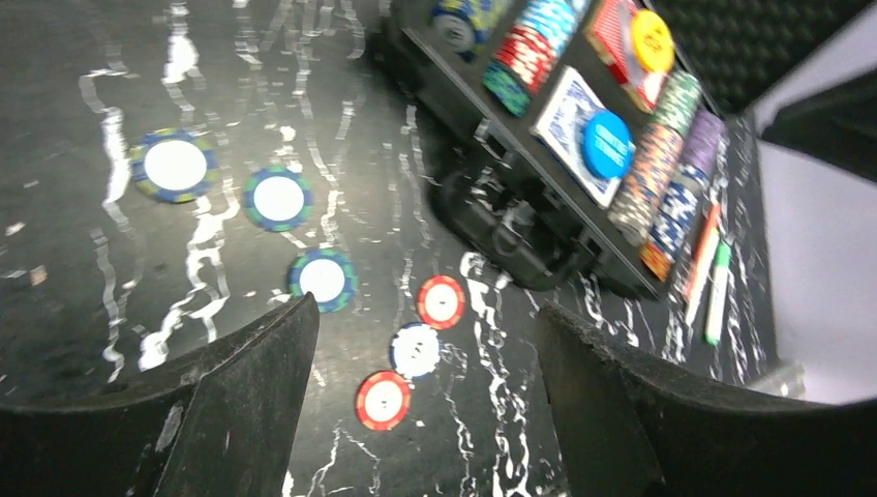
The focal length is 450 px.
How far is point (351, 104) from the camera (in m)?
0.303
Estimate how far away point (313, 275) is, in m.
0.279
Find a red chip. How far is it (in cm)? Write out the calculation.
Location: (440, 297)
Edges: (441, 275), (441, 329)
Size in the image = 329 - 275 = 54 px
Real size ≈ 4.0 cm
Distance = focal length × real size / size in the image = 450 × 4.0 / 54 = 33.3 cm
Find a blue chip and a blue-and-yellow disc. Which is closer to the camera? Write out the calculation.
Blue chip: at (607, 154), depth ≈ 32.8 cm
Blue-and-yellow disc: at (175, 171), depth ≈ 24.1 cm
Comparison: 24.1 < 32.8
Closer: blue-and-yellow disc
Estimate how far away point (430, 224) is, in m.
0.333
